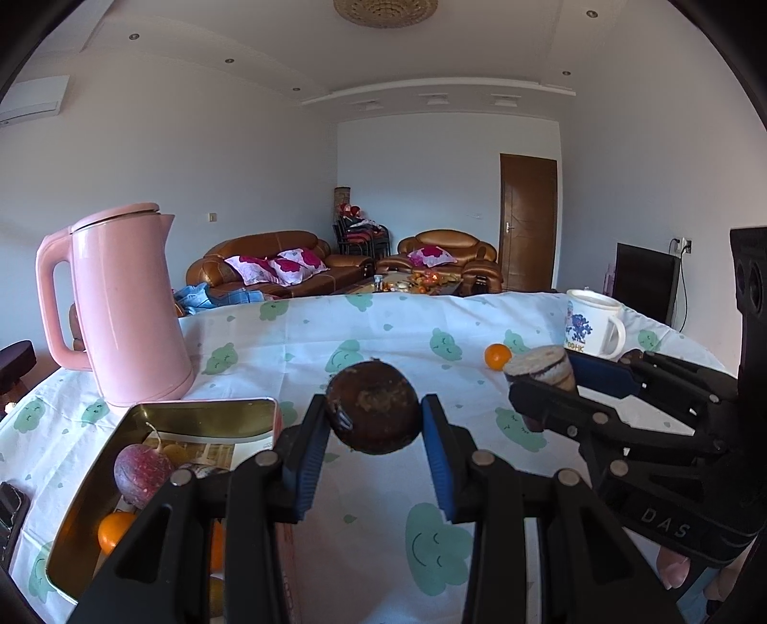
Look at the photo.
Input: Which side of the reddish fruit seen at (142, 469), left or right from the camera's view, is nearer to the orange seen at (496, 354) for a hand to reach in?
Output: right
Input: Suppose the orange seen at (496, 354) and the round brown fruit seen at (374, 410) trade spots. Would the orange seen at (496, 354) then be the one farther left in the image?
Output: yes
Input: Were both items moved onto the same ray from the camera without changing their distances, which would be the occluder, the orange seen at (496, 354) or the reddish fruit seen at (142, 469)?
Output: the reddish fruit
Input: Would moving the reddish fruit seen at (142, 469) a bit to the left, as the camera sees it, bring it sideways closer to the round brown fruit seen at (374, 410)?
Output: no
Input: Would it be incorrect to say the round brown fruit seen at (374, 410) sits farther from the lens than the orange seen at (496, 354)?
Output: yes
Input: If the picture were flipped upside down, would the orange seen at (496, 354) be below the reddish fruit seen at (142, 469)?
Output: yes
